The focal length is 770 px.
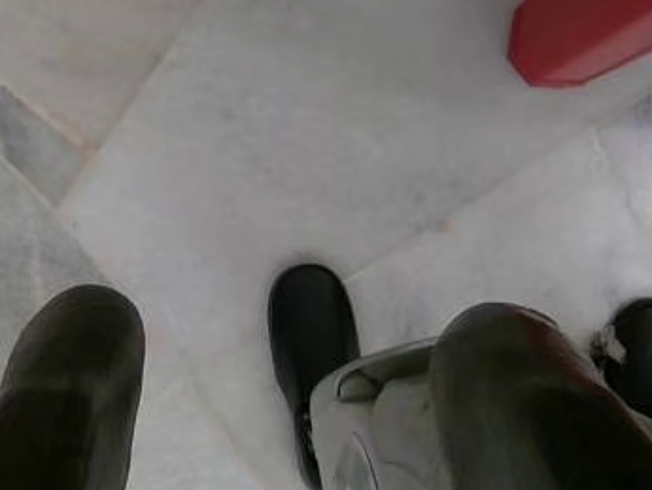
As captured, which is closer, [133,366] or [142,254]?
[133,366]

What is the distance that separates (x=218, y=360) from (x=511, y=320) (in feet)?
1.817

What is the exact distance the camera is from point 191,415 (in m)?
0.633

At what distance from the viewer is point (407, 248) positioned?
645 mm

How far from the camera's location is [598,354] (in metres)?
0.656

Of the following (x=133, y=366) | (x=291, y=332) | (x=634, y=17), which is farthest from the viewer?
(x=291, y=332)

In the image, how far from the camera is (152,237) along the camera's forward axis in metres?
0.629

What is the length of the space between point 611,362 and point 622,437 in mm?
615

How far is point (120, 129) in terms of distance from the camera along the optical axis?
625mm

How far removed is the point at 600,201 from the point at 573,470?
62.1cm

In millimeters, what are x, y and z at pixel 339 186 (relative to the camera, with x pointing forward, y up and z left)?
(640, 46, -8)

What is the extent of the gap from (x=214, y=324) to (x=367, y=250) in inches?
5.49

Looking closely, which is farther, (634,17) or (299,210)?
(299,210)

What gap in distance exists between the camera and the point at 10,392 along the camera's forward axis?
0.075 meters

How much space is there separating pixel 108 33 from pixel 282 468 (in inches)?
15.17

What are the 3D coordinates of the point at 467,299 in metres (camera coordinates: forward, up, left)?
(0.652, -0.046, -0.114)

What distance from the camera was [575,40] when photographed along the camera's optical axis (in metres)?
0.580

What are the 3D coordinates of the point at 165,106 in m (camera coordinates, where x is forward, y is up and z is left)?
(0.628, 0.112, 0.132)

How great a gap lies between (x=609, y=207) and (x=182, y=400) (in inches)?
15.05

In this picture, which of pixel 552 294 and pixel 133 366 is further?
pixel 552 294

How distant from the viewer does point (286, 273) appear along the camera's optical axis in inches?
24.95

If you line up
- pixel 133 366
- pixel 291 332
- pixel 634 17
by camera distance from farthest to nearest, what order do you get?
pixel 291 332 → pixel 634 17 → pixel 133 366

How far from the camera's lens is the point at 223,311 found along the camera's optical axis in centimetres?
63.5
